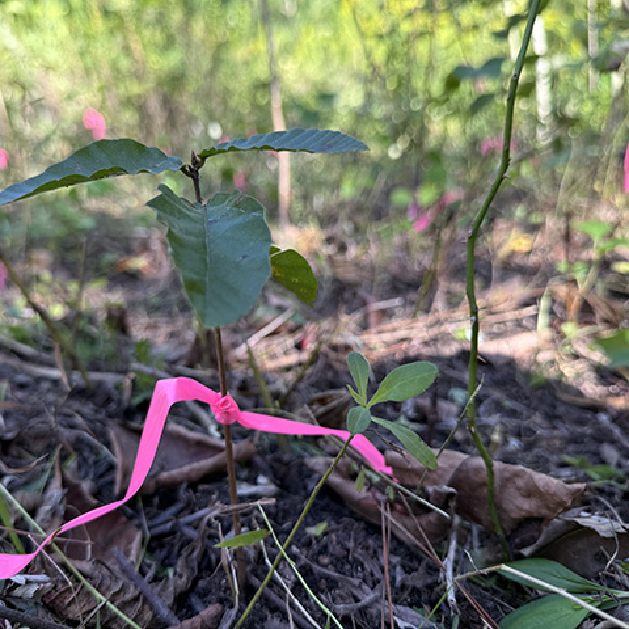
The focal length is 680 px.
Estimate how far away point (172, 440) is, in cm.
45.9
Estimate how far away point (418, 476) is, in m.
0.39
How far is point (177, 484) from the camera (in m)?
0.43
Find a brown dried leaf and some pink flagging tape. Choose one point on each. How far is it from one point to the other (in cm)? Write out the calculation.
Brown dried leaf: at (509, 489), depth ~ 37.3 cm
Pink flagging tape: at (143, 464), depth ~ 33.2 cm
Gap across the image ~ 19.5 cm
Depth gap = 37.3 - 33.2 = 4.1 cm
Distance = sqrt(gap across the image**2 + depth gap**2) = sqrt(19.5**2 + 4.1**2) = 19.9 cm
